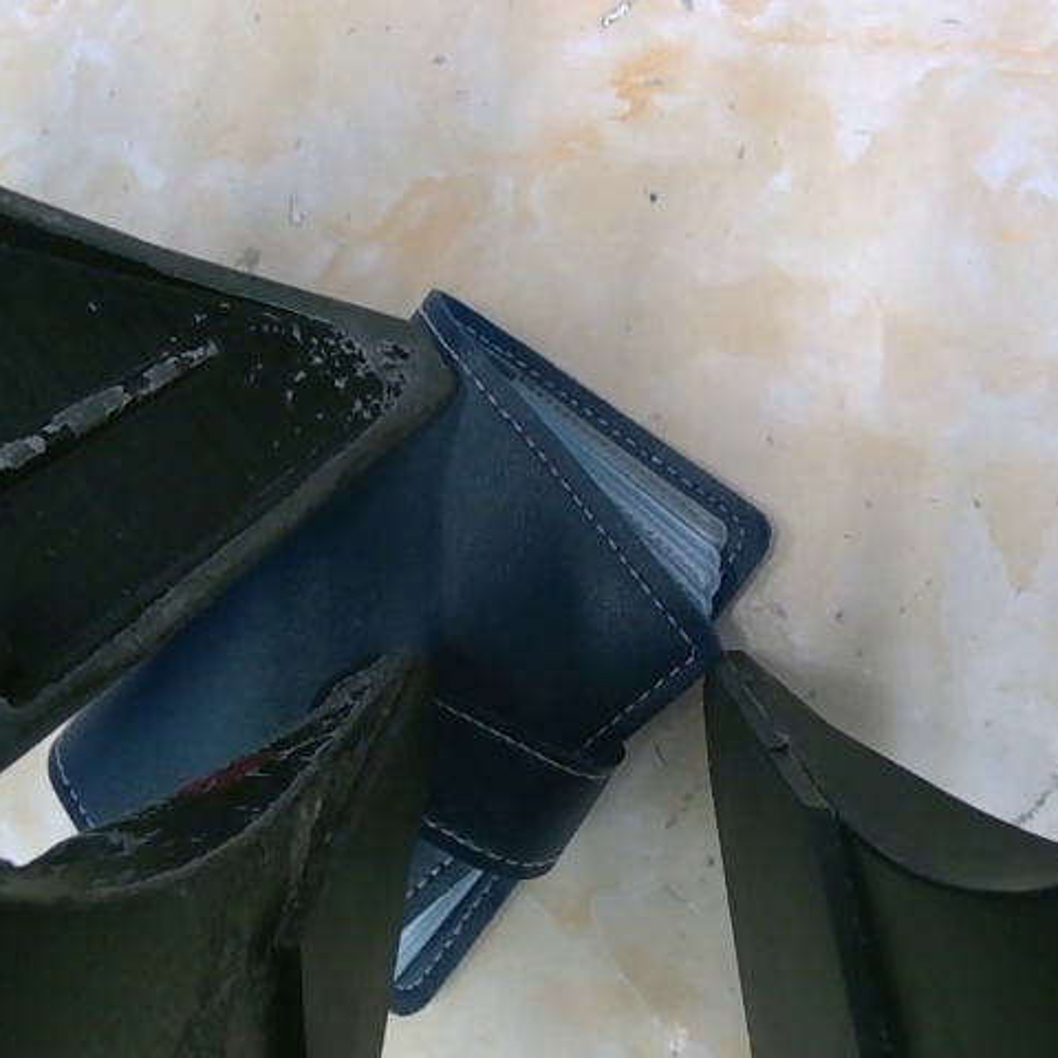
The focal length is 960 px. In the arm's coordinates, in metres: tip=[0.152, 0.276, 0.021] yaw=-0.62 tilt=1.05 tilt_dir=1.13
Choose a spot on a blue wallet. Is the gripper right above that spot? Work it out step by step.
Blue wallet: pixel (536, 549)
Going straight down, the gripper lands at: (572, 666)
Offset right in the image ≈ -0.003 m
Offset up in the image ≈ 0.018 m
Image right, in the arm's axes = (cos(yaw), sin(yaw)) = (cos(-0.62), sin(-0.62)) = (0.814, -0.581)
Image up, in the arm's axes = (-sin(yaw), cos(yaw)) = (0.581, 0.814)
Move = offset right * image right + offset up * image up = -0.003 * (0.814, -0.581) + 0.018 * (0.581, 0.814) = (0.008, 0.016) m
Goal = tip + move = (0.152, 0.276) + (0.008, 0.016) = (0.160, 0.292) m
Length of the move = sqrt(0.008^2 + 0.016^2) = 0.018 m
Lined up (within 0.02 m)? 0.018 < 0.02, so yes
